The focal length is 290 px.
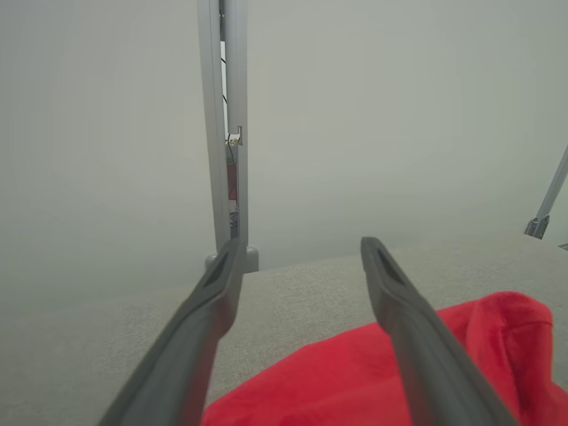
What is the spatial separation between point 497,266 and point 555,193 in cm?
69.8

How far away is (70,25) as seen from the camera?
42.5cm

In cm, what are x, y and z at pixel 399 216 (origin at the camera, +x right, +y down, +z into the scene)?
(30.9, 0.9, 75.6)

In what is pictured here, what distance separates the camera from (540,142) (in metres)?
0.789

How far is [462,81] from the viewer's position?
2.108ft

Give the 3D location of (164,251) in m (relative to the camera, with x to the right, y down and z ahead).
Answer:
(-0.238, 0.077, 0.599)

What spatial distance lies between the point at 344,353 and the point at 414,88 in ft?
1.993

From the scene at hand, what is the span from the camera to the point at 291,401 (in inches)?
7.07

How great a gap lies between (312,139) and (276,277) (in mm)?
336

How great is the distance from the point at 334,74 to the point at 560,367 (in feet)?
1.808

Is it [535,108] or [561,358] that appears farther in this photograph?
[535,108]

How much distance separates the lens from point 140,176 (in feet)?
1.744

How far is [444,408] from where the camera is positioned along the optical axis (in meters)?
0.049

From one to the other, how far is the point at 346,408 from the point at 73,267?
1.902 ft

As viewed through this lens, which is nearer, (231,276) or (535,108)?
(231,276)

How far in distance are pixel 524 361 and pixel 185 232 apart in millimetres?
564

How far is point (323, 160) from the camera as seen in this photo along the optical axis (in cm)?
63.2

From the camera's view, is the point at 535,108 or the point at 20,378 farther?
the point at 535,108

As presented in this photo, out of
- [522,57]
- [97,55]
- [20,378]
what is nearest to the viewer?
[20,378]

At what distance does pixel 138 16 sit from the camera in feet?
1.459

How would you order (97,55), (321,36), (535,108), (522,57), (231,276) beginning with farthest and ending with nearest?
(535,108) → (522,57) → (321,36) → (97,55) → (231,276)

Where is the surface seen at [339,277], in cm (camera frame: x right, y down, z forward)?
(7.2, 8.4, 37.0)

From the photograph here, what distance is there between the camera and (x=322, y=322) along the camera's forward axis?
28.6 cm
